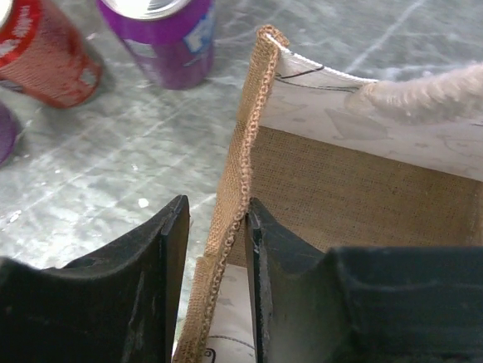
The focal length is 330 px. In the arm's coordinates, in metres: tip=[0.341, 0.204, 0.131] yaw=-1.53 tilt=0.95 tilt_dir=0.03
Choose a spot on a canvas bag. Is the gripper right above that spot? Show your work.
Canvas bag: pixel (347, 199)
Going straight down, the gripper lands at: (224, 194)
Error right in the picture ≈ 0.105 m
Error up in the picture ≈ -0.005 m
Picture right, in the arm's axes = (cos(yaw), sin(yaw)) = (cos(-1.53), sin(-1.53)) = (0.041, -0.999)
Picture up, in the arm's axes = (-sin(yaw), cos(yaw)) = (0.999, 0.041)
Move = error right × picture right + error up × picture up = 0.105 × (0.041, -0.999) + (-0.005) × (0.999, 0.041) = (-0.001, -0.105) m
Target = tip + move = (0.341, 0.204) + (-0.001, -0.105) = (0.340, 0.099) m
Distance to move = √((-0.001)² + (-0.105)²) = 0.105 m
Lined up (within 0.02 m)? 0.105 ≥ 0.02, so no
